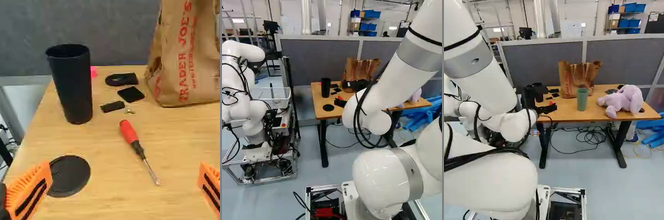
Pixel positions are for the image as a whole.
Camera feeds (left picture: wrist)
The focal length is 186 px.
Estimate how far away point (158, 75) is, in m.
0.501
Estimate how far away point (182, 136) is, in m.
0.432
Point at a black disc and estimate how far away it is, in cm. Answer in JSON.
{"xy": [70, 175], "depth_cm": 34.8}
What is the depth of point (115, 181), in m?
0.342
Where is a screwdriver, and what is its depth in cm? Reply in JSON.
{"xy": [132, 137], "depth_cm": 40.3}
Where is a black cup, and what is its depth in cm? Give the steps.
Location: (72, 87)
Edge pixels: (67, 43), (75, 124)
Size in the image = sqrt((75 - 67)^2 + (124 - 43)^2) = 81 px
True size: about 18.4 cm
Depth = focal length * true size / size in the image = 186 * 18.4 / 81 = 42.3 cm
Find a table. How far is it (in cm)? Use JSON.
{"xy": [141, 208], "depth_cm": 30.3}
